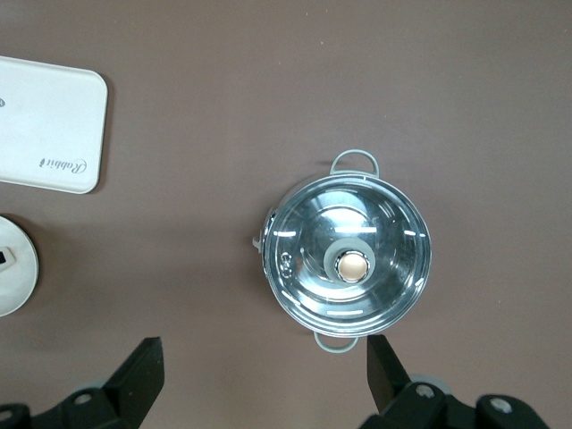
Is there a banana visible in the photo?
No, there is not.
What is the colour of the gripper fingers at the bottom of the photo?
The gripper fingers are black.
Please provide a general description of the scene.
The scene shows a brownish-grey surface viewed from above, with a round pot under a transparent lid near the centre. A white rectangular object with rounded corners and a white round object are partly visible at the left edge. Two black gripper fingers extend into view from the bottom.
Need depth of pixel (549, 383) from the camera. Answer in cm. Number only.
64.6
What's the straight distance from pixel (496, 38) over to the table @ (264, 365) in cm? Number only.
72.2
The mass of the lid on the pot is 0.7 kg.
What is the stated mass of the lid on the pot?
0.7 kg
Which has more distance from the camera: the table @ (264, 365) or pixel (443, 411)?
table @ (264, 365)
